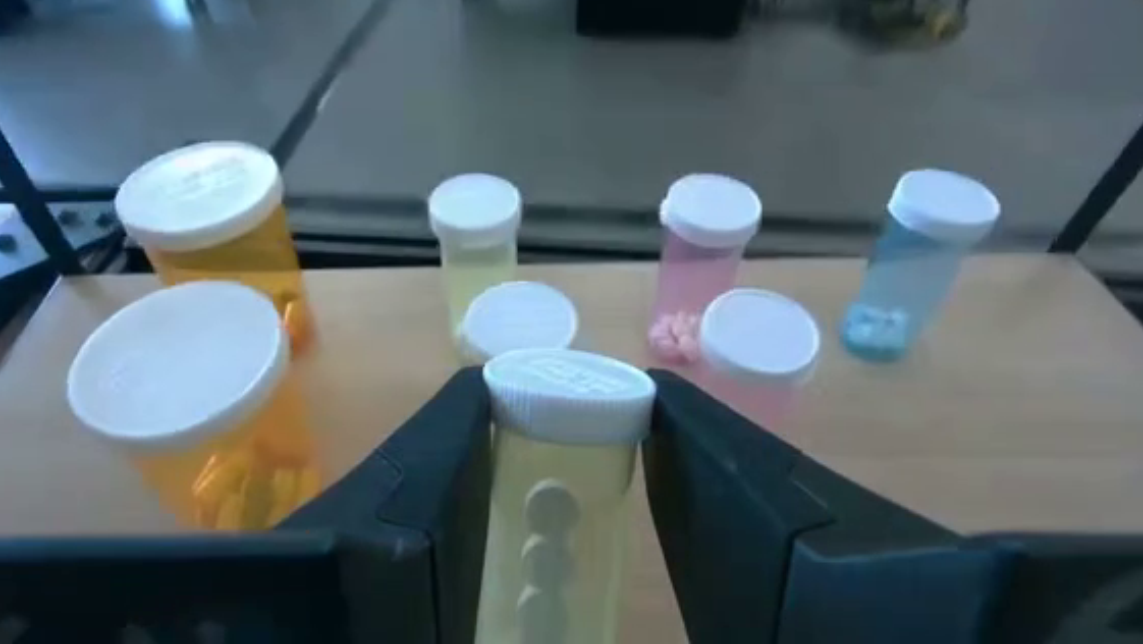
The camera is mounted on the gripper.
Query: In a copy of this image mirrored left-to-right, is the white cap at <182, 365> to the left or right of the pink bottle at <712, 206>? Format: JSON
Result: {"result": "right"}
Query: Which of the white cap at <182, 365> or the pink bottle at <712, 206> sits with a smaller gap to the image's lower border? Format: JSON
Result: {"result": "the white cap"}
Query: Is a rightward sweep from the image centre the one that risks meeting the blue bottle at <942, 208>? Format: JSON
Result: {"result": "yes"}
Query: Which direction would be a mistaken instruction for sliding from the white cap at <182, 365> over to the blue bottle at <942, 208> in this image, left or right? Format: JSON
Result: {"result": "left"}
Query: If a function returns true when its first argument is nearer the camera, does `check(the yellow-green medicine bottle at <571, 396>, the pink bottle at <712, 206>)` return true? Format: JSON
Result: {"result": "yes"}
